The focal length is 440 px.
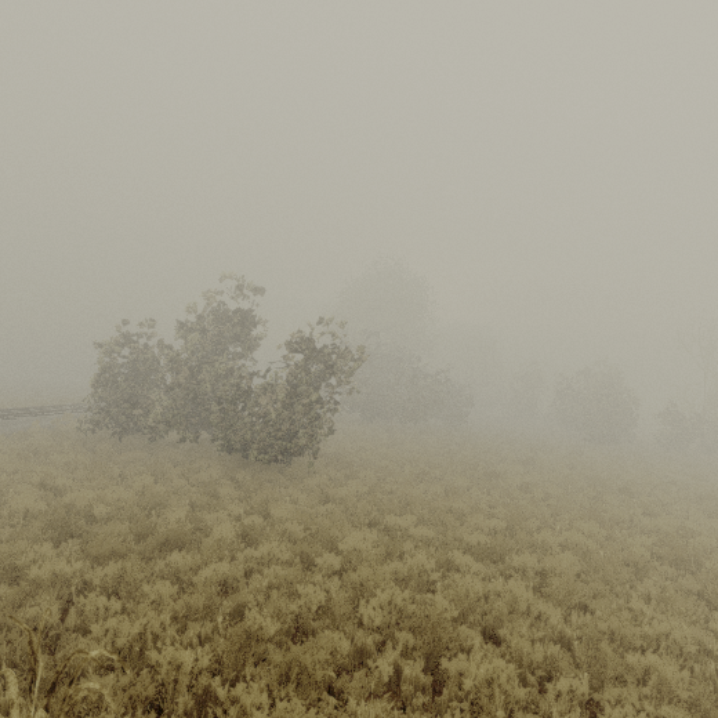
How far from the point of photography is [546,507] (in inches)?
511

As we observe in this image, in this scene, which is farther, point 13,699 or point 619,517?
point 619,517

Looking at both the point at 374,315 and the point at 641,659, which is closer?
the point at 641,659

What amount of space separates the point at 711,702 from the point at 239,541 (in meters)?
7.33

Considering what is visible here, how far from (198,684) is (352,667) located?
1.88 metres

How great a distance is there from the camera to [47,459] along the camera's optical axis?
1465 cm

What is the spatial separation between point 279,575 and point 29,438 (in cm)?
1530

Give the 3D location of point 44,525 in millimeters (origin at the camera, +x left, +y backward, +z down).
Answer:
(5966, -8805, 3182)

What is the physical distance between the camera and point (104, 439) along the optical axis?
18.3 meters

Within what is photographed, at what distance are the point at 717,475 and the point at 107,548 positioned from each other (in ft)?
89.5

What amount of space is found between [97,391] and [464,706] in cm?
1805

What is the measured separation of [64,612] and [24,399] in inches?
1295

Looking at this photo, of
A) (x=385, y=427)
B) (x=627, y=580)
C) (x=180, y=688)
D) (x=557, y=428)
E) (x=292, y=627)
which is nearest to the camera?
(x=180, y=688)

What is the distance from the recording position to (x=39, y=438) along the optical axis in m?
18.8

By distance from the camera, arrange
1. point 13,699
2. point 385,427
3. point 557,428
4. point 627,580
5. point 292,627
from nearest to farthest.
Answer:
1. point 13,699
2. point 292,627
3. point 627,580
4. point 385,427
5. point 557,428

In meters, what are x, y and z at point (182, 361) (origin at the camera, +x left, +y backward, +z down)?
(6.31, -16.28, 0.09)

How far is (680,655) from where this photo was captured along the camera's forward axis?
618cm

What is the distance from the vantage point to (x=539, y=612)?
23.6 ft

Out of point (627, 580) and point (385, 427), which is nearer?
point (627, 580)

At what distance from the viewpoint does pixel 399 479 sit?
50.6ft

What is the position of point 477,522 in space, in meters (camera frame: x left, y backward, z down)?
(-2.85, -10.56, 3.92)

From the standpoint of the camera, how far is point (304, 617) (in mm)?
6490
